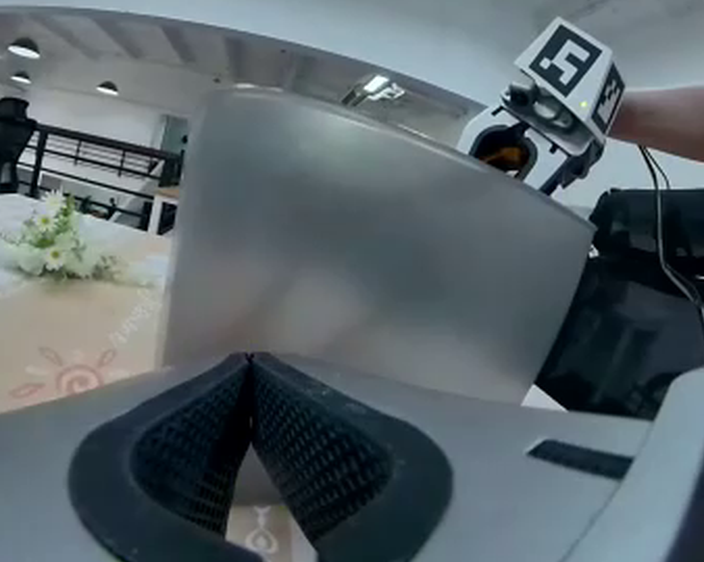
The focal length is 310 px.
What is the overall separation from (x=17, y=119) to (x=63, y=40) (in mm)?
3132

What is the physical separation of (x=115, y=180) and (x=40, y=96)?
101.38 inches

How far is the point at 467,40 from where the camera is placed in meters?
2.653

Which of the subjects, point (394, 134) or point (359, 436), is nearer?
point (359, 436)

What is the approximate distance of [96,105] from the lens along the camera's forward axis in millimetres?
3125

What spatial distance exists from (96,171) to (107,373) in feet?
12.608

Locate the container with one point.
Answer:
(371, 257)

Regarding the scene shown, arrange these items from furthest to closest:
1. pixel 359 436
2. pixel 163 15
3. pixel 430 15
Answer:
pixel 430 15, pixel 163 15, pixel 359 436

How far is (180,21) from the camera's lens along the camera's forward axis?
1.890 metres

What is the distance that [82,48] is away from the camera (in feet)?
8.847

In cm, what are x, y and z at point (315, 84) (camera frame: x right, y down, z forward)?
(-42.7, -307.5, 435.3)

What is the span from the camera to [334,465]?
8.4 centimetres

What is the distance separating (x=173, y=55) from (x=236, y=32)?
87.87 inches

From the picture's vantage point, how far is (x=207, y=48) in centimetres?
327.9

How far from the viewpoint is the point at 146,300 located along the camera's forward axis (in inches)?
16.64

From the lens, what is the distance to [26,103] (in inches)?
52.93

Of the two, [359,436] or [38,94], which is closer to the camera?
[359,436]

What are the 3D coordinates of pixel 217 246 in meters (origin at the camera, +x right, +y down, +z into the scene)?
(-0.059, -0.014, 0.130)
